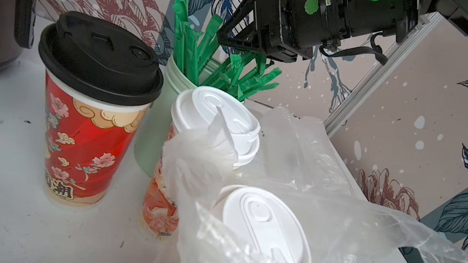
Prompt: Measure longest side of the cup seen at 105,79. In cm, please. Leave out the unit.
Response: 16.1

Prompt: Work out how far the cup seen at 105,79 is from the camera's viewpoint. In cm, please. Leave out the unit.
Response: 18.4

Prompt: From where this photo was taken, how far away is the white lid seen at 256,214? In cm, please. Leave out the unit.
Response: 17.3

